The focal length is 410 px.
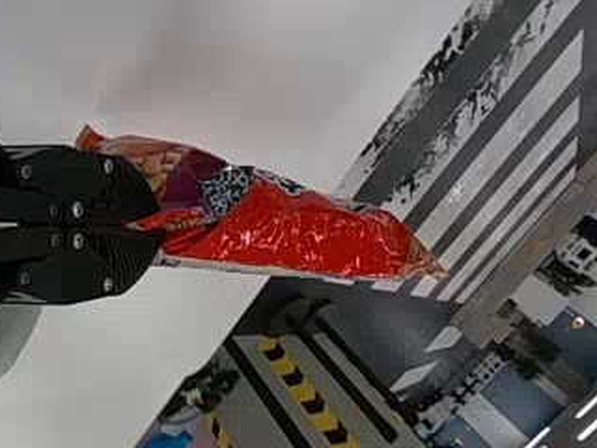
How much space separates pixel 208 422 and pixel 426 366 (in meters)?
5.732

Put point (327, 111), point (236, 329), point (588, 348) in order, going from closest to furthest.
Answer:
point (327, 111)
point (236, 329)
point (588, 348)

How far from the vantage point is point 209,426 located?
2.535m

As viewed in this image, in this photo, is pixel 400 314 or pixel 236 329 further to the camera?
pixel 400 314

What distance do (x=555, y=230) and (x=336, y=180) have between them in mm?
7043

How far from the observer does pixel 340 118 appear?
491mm

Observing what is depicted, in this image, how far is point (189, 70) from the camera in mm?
333

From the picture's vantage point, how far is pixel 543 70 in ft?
8.856

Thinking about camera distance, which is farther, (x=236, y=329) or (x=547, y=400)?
(x=547, y=400)

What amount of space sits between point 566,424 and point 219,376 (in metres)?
10.816

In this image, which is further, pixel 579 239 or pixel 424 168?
pixel 579 239

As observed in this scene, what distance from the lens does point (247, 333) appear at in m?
2.330

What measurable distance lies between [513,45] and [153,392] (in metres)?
2.483

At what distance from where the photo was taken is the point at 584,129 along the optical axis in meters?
4.287

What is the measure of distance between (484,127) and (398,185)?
791mm

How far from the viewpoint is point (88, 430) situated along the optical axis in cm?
57.6

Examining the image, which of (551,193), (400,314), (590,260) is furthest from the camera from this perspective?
(590,260)

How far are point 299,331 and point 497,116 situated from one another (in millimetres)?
1884

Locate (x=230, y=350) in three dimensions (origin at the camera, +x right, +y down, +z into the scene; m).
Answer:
(-0.279, 0.514, 1.643)

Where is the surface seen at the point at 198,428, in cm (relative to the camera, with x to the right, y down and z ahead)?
(-66.7, 136.4, 267.1)

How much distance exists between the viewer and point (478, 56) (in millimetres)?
2087

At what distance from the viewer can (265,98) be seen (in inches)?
15.82

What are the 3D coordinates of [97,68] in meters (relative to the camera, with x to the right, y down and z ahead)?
(-0.147, -0.114, 0.289)
